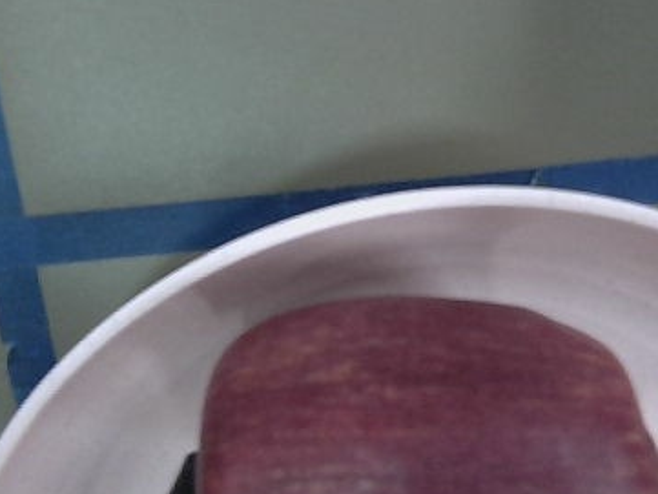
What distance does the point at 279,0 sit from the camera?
0.156m

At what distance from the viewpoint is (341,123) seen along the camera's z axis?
16.2cm

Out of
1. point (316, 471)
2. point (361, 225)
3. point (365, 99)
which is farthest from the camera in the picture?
point (365, 99)

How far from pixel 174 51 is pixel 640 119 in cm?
8.8

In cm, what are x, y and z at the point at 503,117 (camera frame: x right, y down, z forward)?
(3.3, -2.5, 16.1)

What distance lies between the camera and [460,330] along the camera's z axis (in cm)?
12.0

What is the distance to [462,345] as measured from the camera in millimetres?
117

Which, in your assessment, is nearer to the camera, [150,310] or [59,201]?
[150,310]

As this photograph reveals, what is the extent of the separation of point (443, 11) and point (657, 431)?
9.5cm

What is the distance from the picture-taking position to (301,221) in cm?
14.0

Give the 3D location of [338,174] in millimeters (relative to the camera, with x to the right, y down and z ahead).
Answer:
(2, -14, 165)

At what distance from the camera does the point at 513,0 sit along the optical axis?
155mm

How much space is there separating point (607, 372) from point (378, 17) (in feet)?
0.252

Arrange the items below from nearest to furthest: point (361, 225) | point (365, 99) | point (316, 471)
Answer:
1. point (316, 471)
2. point (361, 225)
3. point (365, 99)

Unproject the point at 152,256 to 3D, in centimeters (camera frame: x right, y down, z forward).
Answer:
(-3.4, 0.2, 16.9)

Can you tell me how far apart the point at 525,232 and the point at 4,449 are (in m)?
0.097

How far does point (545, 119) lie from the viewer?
6.35 inches

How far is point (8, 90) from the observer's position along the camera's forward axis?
16.1 centimetres

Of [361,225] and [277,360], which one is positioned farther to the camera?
[361,225]

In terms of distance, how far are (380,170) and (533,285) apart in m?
0.036

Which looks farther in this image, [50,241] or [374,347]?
[50,241]

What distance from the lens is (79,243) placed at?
0.169m

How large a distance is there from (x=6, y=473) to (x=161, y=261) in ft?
0.155
